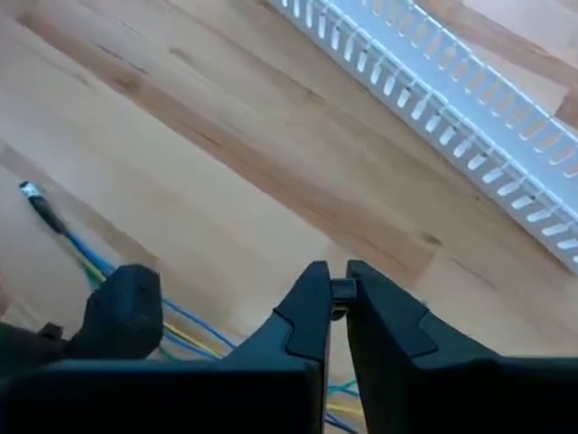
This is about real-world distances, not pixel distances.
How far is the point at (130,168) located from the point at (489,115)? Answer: About 29.3 centimeters
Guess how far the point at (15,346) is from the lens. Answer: About 22.8 centimeters
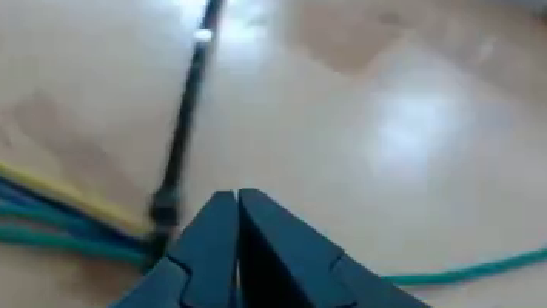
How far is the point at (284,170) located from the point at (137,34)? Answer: About 7.4 centimeters
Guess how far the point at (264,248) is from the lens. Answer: About 8.1 centimeters
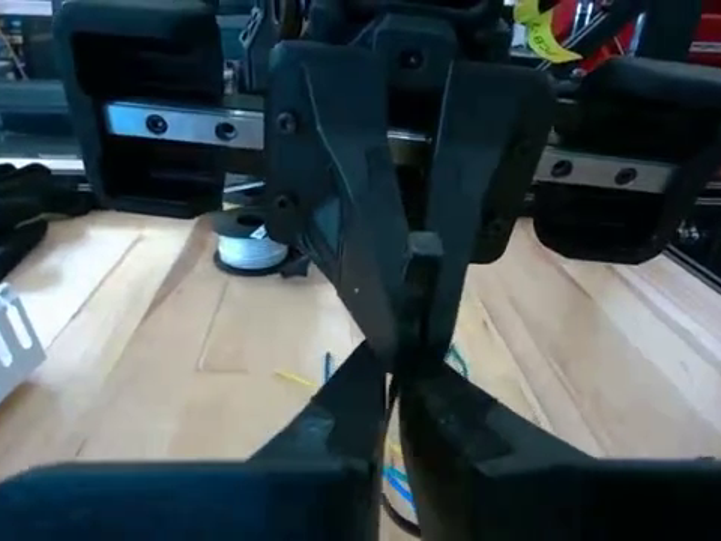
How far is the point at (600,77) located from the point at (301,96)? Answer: About 8.5 centimeters
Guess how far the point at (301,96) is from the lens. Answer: About 12.1 centimeters
